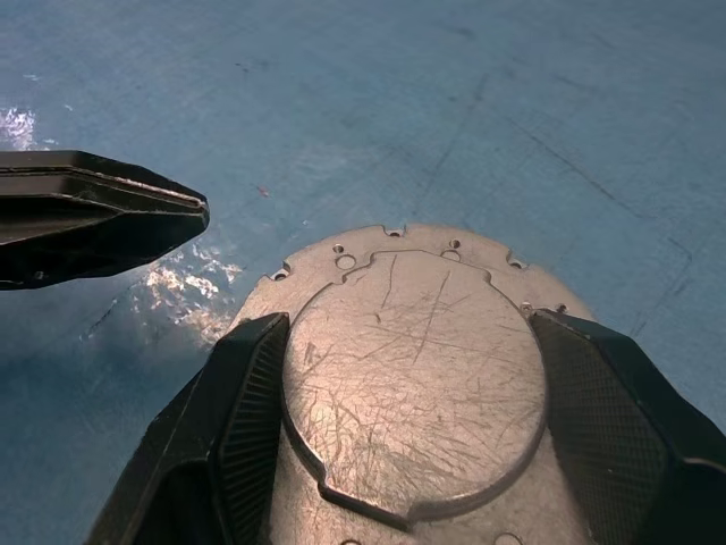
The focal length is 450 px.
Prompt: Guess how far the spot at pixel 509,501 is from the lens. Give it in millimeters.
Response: Looks like 80 mm.

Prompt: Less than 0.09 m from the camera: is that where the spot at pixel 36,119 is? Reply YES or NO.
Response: NO

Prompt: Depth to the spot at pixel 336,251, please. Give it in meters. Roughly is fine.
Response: Depth: 0.12 m.

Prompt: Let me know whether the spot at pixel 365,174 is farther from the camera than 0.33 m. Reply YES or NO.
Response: NO

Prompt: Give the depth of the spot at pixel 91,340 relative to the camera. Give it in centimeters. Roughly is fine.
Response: About 15 cm.

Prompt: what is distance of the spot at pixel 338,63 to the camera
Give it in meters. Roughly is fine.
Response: About 0.23 m from the camera.

